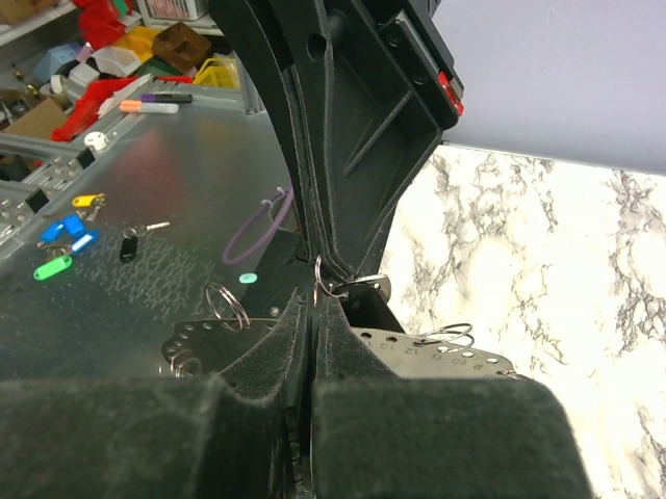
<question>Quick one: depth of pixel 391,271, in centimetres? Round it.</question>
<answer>54 cm</answer>
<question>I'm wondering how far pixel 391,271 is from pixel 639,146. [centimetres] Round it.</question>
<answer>52 cm</answer>
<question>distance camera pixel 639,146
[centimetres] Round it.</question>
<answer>69 cm</answer>
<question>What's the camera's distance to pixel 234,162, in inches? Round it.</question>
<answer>28 in</answer>
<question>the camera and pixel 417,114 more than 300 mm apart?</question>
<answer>no</answer>
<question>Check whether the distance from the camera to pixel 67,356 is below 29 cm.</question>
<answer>no</answer>
